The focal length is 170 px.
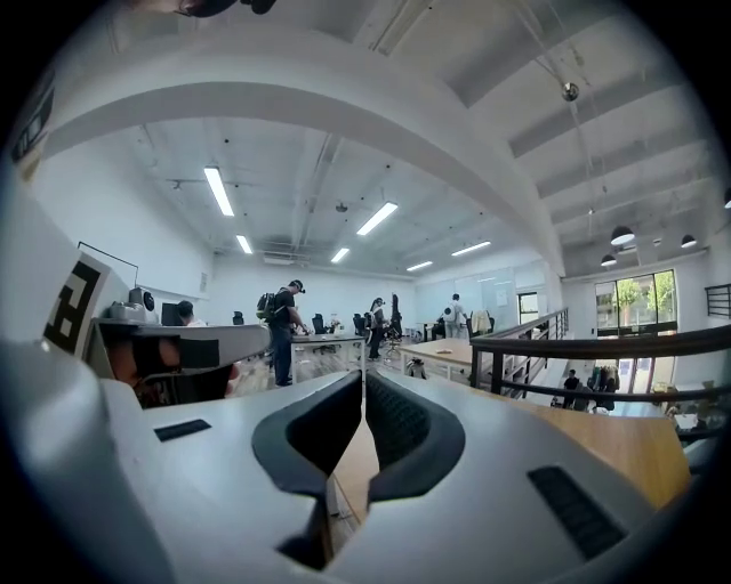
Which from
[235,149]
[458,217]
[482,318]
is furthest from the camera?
[458,217]

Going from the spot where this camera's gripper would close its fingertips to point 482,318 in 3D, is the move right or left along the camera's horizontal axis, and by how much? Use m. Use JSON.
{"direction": "right", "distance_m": 2.061}

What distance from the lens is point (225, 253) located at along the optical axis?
483.1 cm

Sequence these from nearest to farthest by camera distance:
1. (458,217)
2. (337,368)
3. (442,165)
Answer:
(442,165) < (337,368) < (458,217)

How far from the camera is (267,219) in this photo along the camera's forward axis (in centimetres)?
380.1

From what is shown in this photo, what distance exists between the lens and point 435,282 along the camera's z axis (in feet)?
19.533

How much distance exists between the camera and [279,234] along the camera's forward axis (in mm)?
4593

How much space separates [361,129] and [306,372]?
3.522 m

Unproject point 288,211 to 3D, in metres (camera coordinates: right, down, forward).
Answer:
(-1.765, -1.788, 3.582)

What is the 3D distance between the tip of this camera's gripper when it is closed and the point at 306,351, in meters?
5.112

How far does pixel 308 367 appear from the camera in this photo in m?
3.294

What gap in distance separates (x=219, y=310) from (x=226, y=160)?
4.520 meters

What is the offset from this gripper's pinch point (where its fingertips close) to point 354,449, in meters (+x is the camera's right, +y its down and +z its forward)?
(-0.026, 0.431, 0.303)

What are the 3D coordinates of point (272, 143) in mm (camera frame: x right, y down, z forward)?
(-1321, -2082, 1841)

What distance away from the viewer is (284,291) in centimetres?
243.9

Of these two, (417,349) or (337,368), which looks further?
(337,368)

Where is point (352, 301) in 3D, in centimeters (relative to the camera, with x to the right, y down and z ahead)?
(-46.3, 43.4, 605.7)

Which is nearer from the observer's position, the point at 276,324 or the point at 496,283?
the point at 276,324

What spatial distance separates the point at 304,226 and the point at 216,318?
13.347 feet

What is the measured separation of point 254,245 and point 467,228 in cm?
647.9

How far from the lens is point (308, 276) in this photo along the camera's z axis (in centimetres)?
567.1

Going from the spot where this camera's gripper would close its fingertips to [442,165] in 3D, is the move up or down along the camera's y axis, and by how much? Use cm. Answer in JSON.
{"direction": "up", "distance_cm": 90.1}

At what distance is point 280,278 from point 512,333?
19.354ft

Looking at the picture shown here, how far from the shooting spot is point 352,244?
5.745 m

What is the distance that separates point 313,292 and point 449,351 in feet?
15.922

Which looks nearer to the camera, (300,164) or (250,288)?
(300,164)

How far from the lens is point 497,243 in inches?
176.09
